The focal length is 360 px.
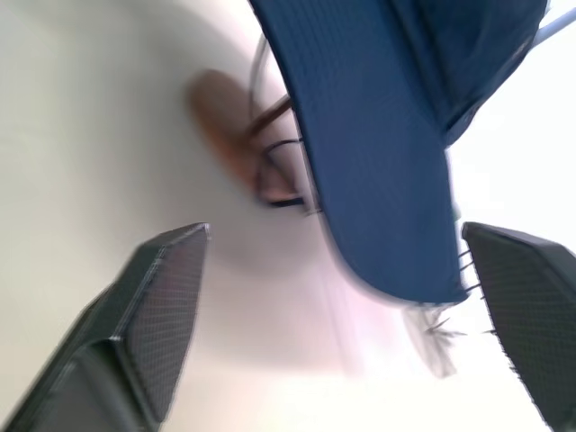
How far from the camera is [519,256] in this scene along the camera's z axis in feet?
0.25

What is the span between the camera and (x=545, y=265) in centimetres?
7.0

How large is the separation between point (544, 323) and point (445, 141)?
0.876 feet

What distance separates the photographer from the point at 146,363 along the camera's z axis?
64 mm

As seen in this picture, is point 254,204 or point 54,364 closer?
point 54,364

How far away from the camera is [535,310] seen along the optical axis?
72 millimetres

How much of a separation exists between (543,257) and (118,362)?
8.2cm

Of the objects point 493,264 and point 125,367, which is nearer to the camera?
point 125,367

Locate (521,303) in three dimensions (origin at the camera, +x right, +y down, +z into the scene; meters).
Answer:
(0.051, 0.019, 0.076)

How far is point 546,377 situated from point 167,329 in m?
0.08

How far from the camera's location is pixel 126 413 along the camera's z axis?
63 millimetres

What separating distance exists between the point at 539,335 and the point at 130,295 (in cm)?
8.1

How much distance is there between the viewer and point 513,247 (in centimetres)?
8.0

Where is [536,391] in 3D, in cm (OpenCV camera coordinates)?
(5.3, 3.7, 7.3)

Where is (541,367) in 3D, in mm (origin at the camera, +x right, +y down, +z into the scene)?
(53, 31, 72)

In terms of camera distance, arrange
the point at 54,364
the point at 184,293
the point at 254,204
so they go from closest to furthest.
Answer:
1. the point at 54,364
2. the point at 184,293
3. the point at 254,204

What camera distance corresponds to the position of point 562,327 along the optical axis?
0.217 feet

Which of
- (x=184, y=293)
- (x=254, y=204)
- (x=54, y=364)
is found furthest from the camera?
(x=254, y=204)

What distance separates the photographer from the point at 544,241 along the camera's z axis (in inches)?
3.04

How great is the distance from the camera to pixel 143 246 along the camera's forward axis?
0.244 feet

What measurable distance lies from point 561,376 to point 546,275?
0.79 inches
